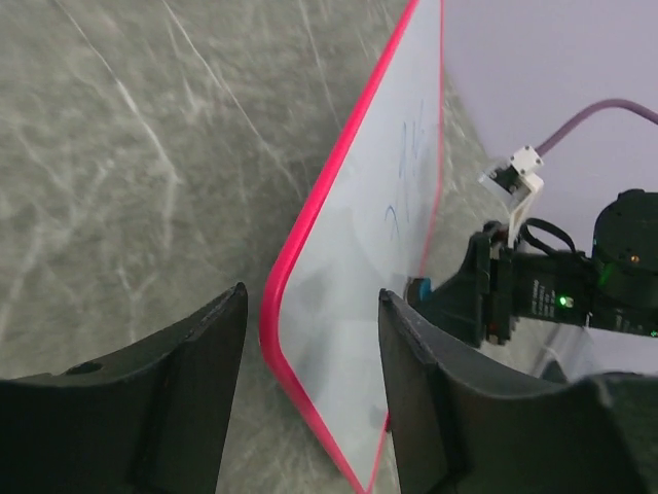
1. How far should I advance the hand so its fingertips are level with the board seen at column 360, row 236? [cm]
The board seen at column 360, row 236: 7.5 cm.
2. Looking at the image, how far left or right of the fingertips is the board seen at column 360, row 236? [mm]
Estimate: 24 mm to the right.
